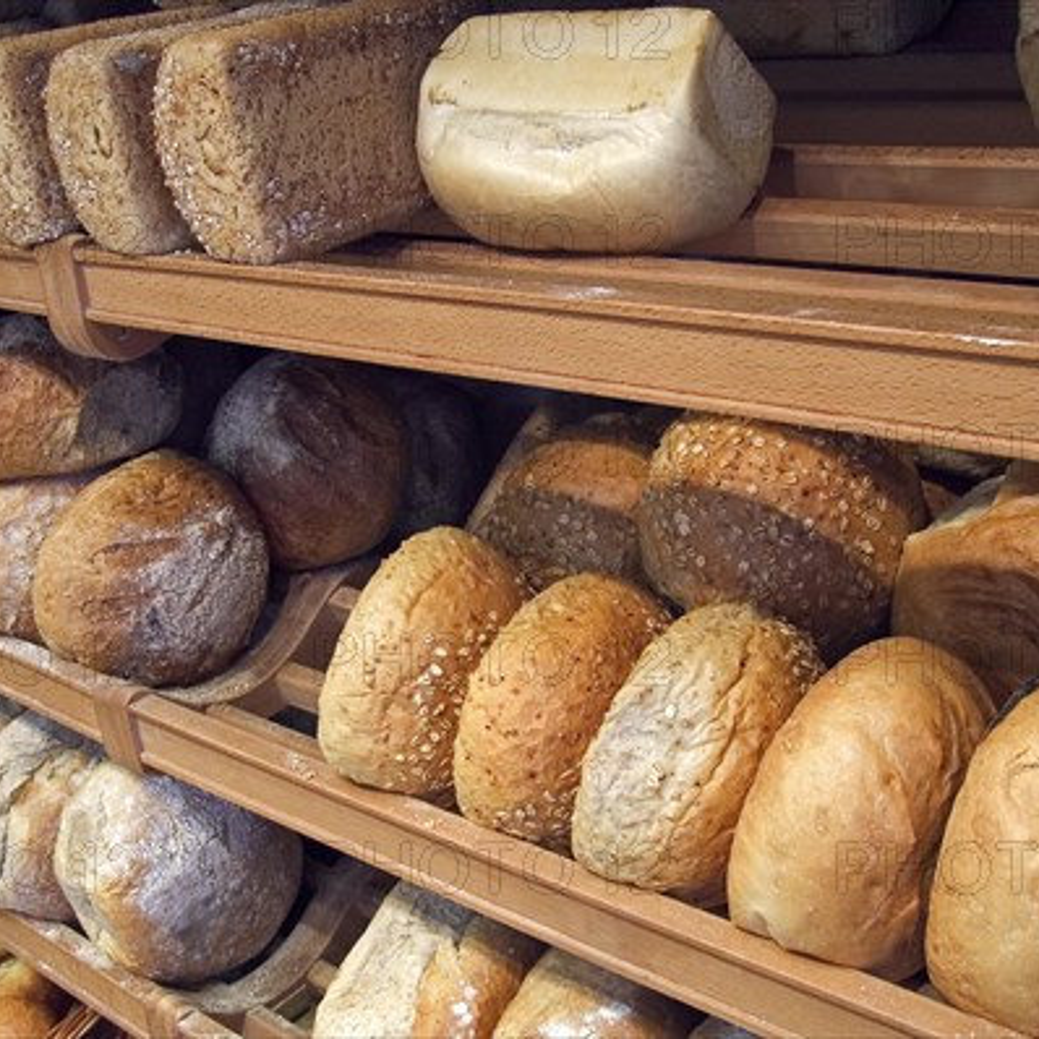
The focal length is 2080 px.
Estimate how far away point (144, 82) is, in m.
1.379
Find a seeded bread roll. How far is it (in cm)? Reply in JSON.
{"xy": [687, 750], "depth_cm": 127.4}
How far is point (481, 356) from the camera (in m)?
1.255
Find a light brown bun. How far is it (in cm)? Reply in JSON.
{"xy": [857, 807], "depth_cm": 119.7}
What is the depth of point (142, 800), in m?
1.683
